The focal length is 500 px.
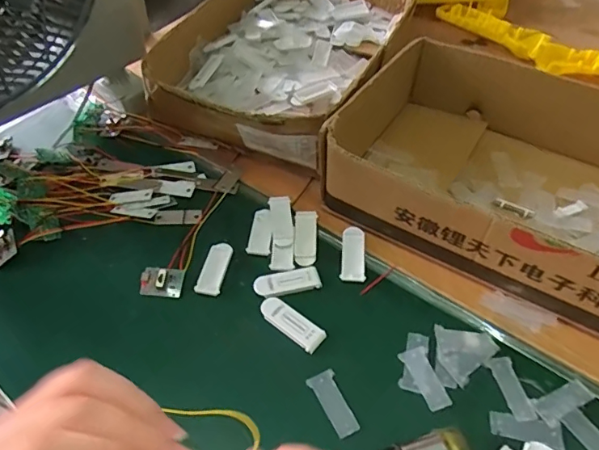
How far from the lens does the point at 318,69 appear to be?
0.600m

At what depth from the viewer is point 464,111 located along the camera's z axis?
0.563 m

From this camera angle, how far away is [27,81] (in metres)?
0.495

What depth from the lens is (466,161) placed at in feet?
1.712

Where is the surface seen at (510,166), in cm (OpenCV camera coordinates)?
(21.5, -6.1, 52.3)

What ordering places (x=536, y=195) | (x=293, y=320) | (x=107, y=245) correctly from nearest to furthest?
(x=293, y=320), (x=107, y=245), (x=536, y=195)

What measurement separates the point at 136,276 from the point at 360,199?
0.694 ft

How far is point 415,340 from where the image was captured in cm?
40.7

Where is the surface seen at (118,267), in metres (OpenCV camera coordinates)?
(-0.165, 0.038, 0.440)

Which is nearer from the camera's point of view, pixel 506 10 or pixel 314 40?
pixel 314 40

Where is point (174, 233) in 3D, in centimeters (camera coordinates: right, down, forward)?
(-12.0, 0.8, 46.8)

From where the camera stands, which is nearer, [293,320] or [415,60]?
[293,320]

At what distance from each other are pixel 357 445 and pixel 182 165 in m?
0.328

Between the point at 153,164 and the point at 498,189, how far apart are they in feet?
1.173

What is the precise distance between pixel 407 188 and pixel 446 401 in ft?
0.536

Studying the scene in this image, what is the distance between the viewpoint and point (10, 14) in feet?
1.553

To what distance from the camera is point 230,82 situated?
57.6cm

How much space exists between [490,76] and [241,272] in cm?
35.3

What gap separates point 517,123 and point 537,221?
136mm

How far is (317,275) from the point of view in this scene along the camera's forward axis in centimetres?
44.4

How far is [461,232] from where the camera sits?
0.404 meters

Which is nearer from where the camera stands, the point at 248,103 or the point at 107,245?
the point at 107,245

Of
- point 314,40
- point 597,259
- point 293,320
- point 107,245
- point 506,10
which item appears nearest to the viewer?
point 597,259
